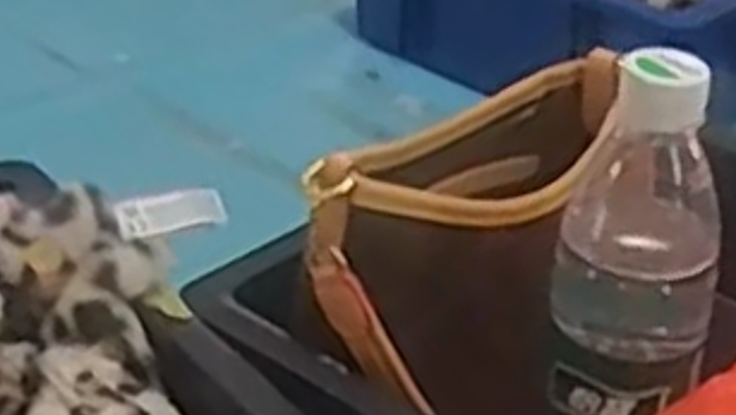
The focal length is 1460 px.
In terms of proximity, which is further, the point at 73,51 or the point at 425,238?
the point at 73,51

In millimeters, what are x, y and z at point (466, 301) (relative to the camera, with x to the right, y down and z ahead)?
(41, 39, 609)

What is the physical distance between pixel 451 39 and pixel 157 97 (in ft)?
0.68

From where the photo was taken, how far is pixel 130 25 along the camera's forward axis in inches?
41.26

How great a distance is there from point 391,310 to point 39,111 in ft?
1.42

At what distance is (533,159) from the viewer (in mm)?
722

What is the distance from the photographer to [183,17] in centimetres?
105.8

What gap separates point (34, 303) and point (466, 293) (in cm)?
17.3

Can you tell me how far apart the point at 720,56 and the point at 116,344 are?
0.53 m

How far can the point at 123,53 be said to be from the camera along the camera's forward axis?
3.344 ft

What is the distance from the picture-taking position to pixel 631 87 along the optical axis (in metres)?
0.52

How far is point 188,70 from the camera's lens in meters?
1.01

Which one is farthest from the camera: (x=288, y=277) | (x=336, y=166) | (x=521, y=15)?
(x=521, y=15)

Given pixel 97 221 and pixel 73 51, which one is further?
pixel 73 51

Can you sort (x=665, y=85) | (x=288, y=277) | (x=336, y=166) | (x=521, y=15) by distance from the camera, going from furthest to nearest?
(x=521, y=15) > (x=288, y=277) > (x=336, y=166) > (x=665, y=85)

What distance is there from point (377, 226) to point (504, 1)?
43.6cm

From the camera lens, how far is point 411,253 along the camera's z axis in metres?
0.60

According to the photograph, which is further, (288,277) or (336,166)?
(288,277)

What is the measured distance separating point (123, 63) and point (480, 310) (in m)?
0.47

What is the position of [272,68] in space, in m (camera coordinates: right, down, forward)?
(-0.067, -0.098, 1.033)

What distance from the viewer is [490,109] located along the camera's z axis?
69.3 cm

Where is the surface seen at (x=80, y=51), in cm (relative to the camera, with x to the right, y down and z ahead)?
(-19.3, -10.6, 100.5)

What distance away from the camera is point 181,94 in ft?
3.28
